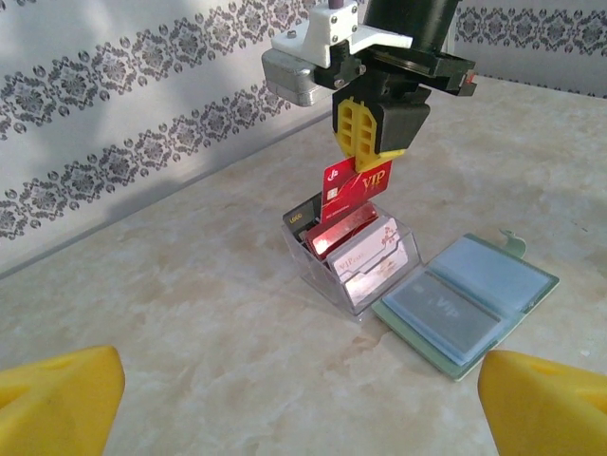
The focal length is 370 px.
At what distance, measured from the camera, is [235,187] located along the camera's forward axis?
61.5cm

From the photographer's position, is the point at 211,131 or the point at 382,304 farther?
the point at 211,131

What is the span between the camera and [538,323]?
0.337 m

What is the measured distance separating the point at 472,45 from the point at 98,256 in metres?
0.871

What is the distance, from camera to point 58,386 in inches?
2.79

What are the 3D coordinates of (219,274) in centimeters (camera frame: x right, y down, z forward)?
(-9.7, 5.4, 46.7)

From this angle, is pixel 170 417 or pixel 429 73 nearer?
pixel 429 73

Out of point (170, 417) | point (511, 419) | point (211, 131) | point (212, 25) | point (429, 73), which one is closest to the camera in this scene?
point (511, 419)

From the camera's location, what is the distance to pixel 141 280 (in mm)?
485

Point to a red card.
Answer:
[358, 184]

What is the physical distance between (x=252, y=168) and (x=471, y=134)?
1.206 feet

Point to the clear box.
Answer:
(326, 281)

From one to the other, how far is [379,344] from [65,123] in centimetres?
52.1

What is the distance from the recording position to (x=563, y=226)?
1.374 feet

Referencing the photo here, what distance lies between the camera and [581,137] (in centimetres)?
54.0

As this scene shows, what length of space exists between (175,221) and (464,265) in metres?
0.409

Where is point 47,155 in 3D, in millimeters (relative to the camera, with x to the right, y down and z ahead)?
(-363, -110, 537)

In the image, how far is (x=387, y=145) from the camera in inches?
10.68

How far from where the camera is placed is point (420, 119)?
27.7 cm
